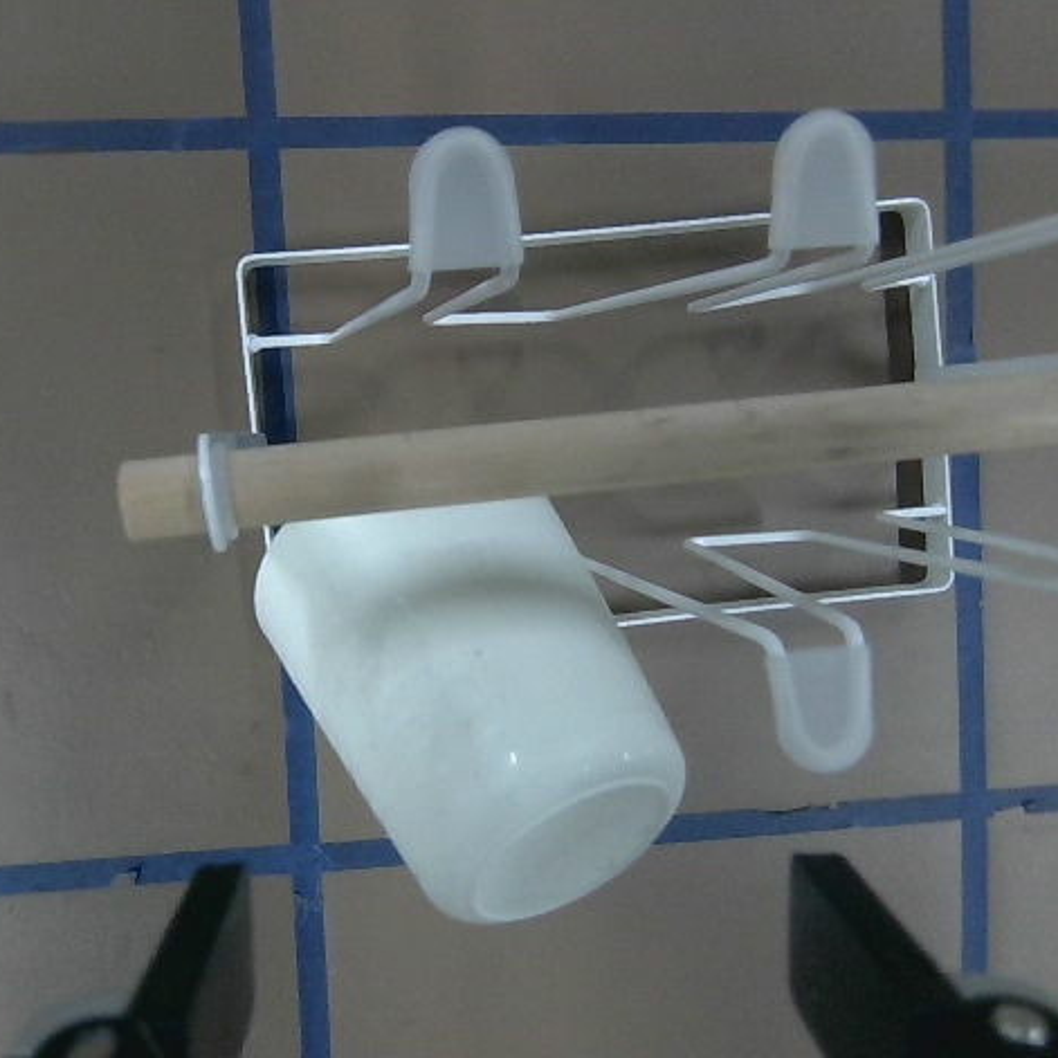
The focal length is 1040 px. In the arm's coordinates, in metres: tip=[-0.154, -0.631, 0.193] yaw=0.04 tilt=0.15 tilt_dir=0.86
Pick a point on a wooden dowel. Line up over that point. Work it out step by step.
Wooden dowel: at (731, 439)
Spot straight below the gripper: (487, 835)
Error right in the picture ≈ 0.041 m
Error up in the picture ≈ 0.070 m
Picture right, in the arm's axes = (cos(yaw), sin(yaw)) = (cos(0.04), sin(0.04)) = (0.999, 0.040)
Picture up, in the arm's axes = (-sin(yaw), cos(yaw)) = (-0.040, 0.999)
Move = error right × picture right + error up × picture up = 0.041 × (0.999, 0.040) + 0.070 × (-0.040, 0.999) = (0.038, 0.072) m
Target = tip + move = (-0.154, -0.631) + (0.038, 0.072) = (-0.116, -0.559) m
Distance to move = √(0.038² + 0.072²) = 0.081 m
Lined up before moving (within 0.02 m)? 0.081 ≥ 0.02, so no
